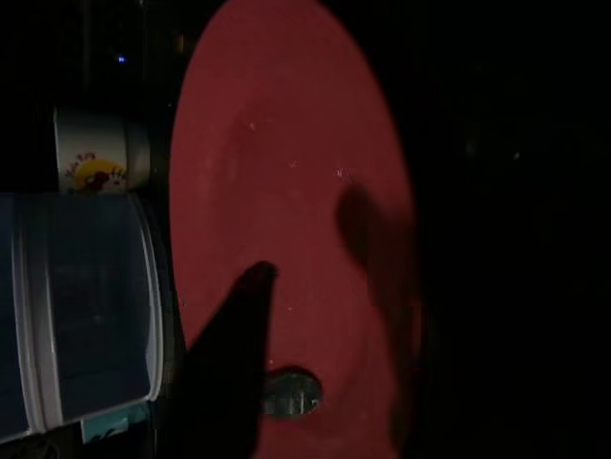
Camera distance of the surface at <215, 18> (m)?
It's 0.168 m away.
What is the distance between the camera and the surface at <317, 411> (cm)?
Around 15.6 cm.
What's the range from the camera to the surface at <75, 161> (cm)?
Somewhere near 34.7 cm.
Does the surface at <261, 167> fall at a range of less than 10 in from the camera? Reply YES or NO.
YES
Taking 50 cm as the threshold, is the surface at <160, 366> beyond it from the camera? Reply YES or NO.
NO
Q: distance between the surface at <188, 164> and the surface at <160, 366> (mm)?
Estimated: 214 mm.
